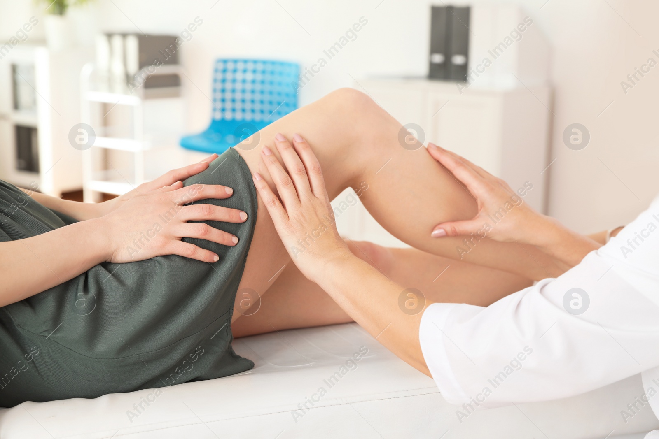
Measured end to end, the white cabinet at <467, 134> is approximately 0.94 m.
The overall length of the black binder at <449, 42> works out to 0.31 m.
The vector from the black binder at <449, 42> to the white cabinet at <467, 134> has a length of 0.44 m.
